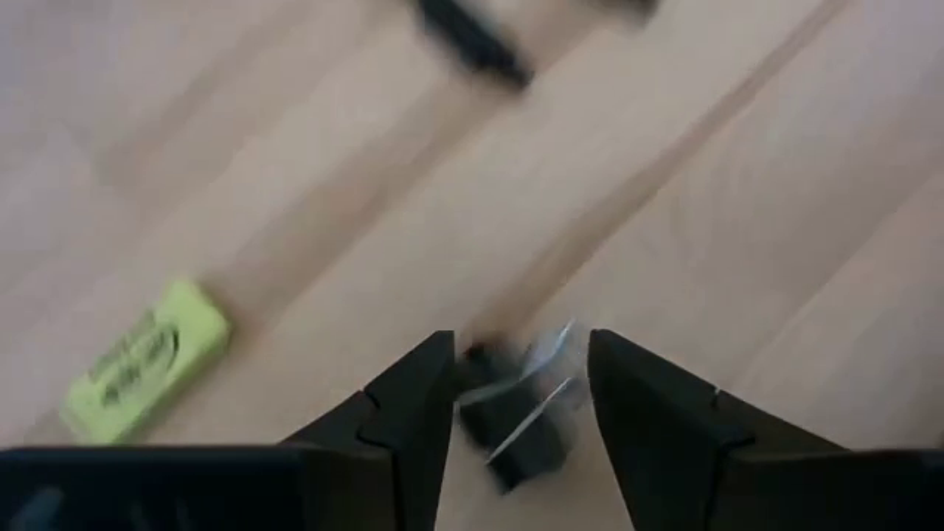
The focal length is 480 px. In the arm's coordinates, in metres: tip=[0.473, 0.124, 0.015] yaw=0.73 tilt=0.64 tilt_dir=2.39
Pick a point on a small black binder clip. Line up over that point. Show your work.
Small black binder clip: at (508, 421)
Spot straight below the gripper: (519, 353)
Error right in the image ≈ -0.003 m
Error up in the image ≈ -0.016 m
Image right, in the arm's axes = (cos(yaw), sin(yaw)) = (cos(0.73), sin(0.73)) = (0.745, 0.667)
Image up, in the arm's axes = (-sin(yaw), cos(yaw)) = (-0.667, 0.745)
Move = error right * image right + error up * image up = -0.003 * (0.745, 0.667) + (-0.016) * (-0.667, 0.745) = (0.008, -0.014) m
New position = tip + move = (0.473, 0.124) + (0.008, -0.014) = (0.481, 0.110) m
Length of the move = sqrt(0.008^2 + (-0.014)^2) = 0.016 m
Already lined up (within 0.02 m)? 0.016 < 0.02, so yes
